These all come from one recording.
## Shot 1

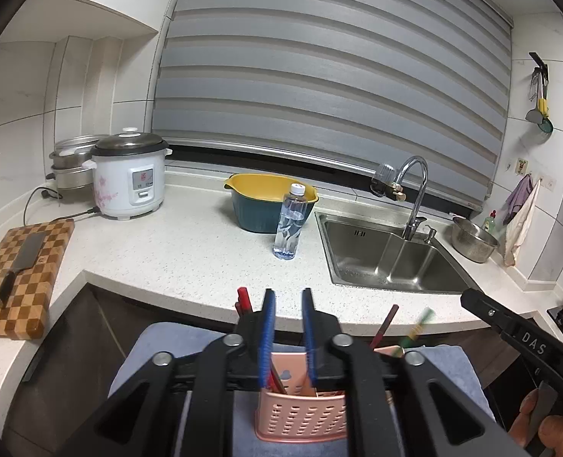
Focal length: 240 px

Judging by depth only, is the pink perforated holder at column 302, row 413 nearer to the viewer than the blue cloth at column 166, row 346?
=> Yes
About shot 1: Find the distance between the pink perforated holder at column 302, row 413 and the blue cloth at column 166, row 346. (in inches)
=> 10.8
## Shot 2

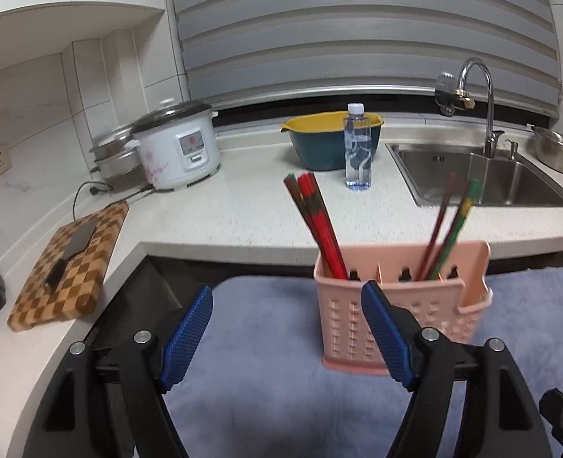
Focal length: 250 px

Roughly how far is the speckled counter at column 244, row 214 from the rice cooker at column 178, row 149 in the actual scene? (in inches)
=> 10.9
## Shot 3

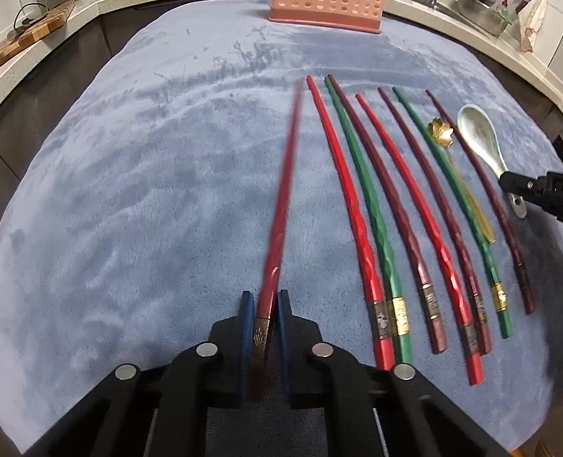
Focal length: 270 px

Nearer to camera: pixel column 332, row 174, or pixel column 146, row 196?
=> pixel column 146, row 196
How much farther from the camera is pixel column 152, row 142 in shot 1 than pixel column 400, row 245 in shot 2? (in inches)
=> 12.8
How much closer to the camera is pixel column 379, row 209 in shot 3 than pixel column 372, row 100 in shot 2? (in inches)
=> 25.3
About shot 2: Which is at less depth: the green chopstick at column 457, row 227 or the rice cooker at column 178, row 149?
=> green chopstick
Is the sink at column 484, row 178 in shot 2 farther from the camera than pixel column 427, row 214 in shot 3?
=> Yes
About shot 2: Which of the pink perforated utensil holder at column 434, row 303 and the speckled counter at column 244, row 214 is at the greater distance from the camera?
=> speckled counter
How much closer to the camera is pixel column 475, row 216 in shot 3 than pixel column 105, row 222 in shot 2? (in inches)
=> 14.3
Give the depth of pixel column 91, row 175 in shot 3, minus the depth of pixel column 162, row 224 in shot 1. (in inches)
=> -17.8
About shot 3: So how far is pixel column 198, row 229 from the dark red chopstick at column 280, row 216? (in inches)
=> 1.8
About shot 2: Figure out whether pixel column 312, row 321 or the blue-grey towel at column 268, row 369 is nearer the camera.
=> blue-grey towel at column 268, row 369
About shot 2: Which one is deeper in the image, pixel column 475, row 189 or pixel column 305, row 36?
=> pixel column 305, row 36
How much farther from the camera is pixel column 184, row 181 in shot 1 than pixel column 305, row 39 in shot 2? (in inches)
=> 7.5
